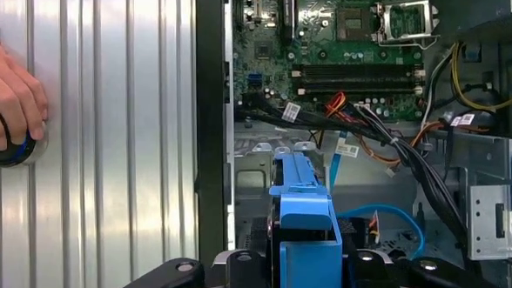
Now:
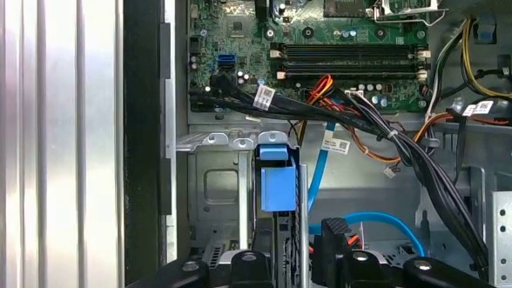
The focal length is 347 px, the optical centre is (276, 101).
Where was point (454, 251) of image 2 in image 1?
[445, 236]
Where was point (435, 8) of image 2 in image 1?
[429, 34]
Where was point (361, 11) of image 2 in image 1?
[367, 36]
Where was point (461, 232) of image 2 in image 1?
[448, 218]
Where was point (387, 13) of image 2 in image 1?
[388, 38]
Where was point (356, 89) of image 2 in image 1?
[363, 102]
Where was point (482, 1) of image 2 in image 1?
[467, 32]
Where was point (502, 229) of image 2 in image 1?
[478, 214]
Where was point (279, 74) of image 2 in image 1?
[299, 90]
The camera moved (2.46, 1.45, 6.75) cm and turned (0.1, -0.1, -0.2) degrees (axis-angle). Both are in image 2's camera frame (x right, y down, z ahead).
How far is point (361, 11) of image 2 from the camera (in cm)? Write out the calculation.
Match in image 1: (367, 36)
Lens distortion: small
With the camera's turn undone = (367, 36) rotated by (-0.1, 0.1, 0.2) degrees = (368, 37)
Parallax in y = 37 - 11 = 26 px
Pixels from centre = 37 - 101 = -64 px
Depth = (focal length × move down - pixels from centre × move ahead) / parallax = (347 × 1.45 - (-64) × 6.75) / 26 = (503.15 - (-432)) / 26 = 935.15 / 26 = 36.0 cm
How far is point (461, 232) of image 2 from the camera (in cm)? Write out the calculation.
Match in image 1: (448, 218)
Lens distortion: small
With the camera's turn undone = (448, 218) rotated by (-0.1, 0.1, 0.2) degrees = (448, 219)
Parallax in x = 448 - 461 = -13 px
Pixels from centre = 448 - 276 = 172 px
Depth = (focal length × move right - pixels from centre × move ahead) / parallax = (347 × 2.46 - 172 × 6.75) / (-13) = (853.62 - 1161) / (-13) = -307.38 / (-13) = 23.6 cm
